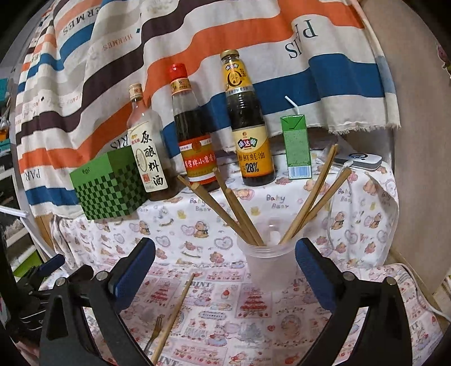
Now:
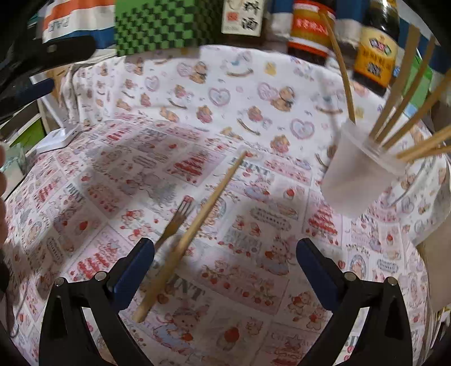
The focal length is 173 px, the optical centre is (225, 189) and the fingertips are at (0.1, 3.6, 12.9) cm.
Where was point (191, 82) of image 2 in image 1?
[142, 235]
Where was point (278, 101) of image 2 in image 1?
[197, 232]
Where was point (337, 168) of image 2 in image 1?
[251, 266]
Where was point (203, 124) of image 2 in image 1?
[164, 260]
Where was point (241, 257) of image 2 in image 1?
[195, 341]
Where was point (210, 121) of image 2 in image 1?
[166, 257]
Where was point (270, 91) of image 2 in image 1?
[189, 229]
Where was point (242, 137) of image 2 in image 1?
[191, 262]
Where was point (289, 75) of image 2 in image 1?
[194, 213]
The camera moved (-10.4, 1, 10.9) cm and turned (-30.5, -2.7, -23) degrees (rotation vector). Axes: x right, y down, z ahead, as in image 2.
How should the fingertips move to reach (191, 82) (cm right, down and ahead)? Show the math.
In image 1: (142, 235)
Lens distortion: too large to triangulate
Estimated depth ≈ 23.3 cm
Right of the camera ≈ -5.4 cm
Down from the camera ≈ -17.0 cm
From the fingertips = (right, down, depth) − fingertips = (-5.4, -17.0, 23.3) − (0.1, 3.6, 12.9) = (-5.5, -20.6, 10.4) cm
Between the fingers? no
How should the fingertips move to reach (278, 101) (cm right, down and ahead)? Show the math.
In image 1: (197, 232)
Lens distortion: too large to triangulate
Estimated depth ≈ 20.7 cm
Right of the camera ≈ 7.2 cm
Down from the camera ≈ -12.1 cm
From the fingertips = (right, down, depth) − fingertips = (7.2, -12.1, 20.7) − (0.1, 3.6, 12.9) = (7.1, -15.7, 7.8) cm
Between the fingers? no
